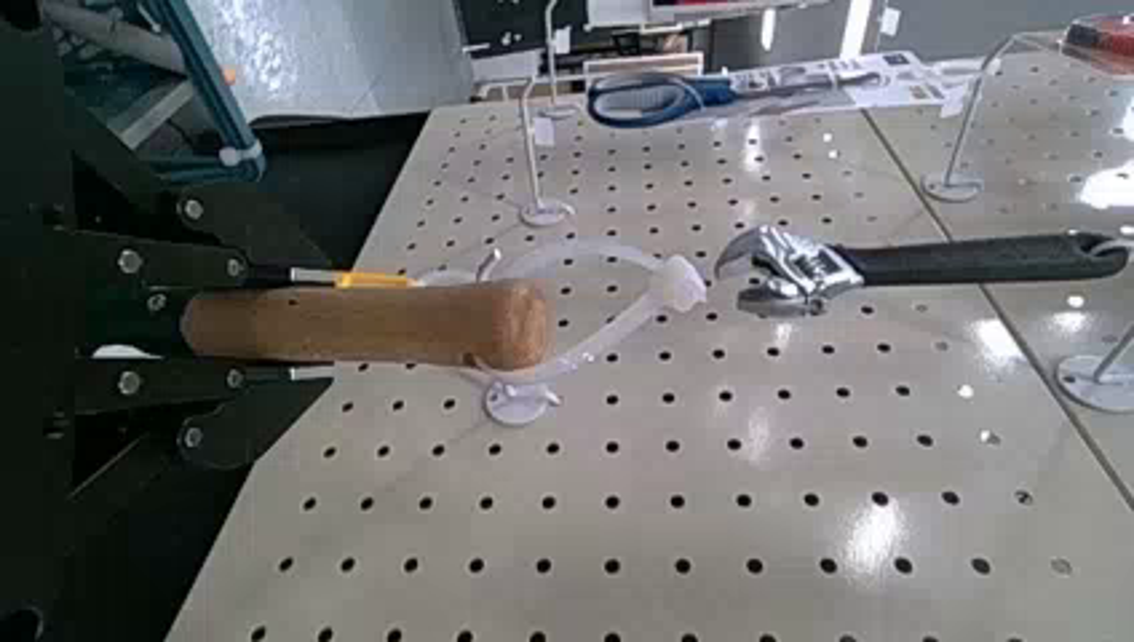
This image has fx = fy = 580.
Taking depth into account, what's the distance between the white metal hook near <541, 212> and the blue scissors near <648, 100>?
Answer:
around 11.7 centimetres
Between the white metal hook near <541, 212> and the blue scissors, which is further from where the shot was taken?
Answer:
the white metal hook
